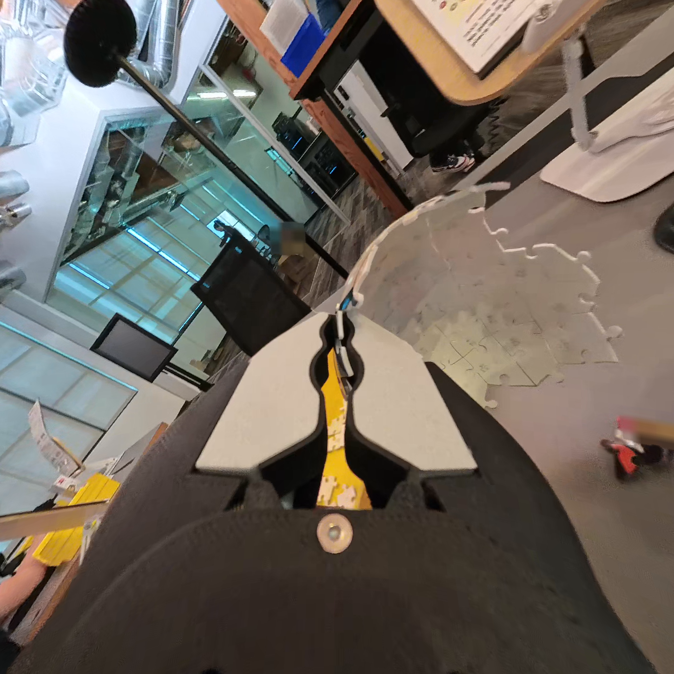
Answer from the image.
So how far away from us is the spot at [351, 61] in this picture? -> It's 1.28 meters away.
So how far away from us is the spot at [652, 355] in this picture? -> It's 0.19 meters away.
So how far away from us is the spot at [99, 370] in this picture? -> It's 4.22 meters away.
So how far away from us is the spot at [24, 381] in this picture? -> It's 3.64 meters away.
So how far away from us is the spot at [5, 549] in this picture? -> It's 2.67 meters away.
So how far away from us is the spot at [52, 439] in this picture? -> It's 1.47 meters away.
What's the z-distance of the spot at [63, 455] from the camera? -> Maybe 1.48 meters.
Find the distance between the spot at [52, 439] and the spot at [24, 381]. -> About 3.35 meters apart.
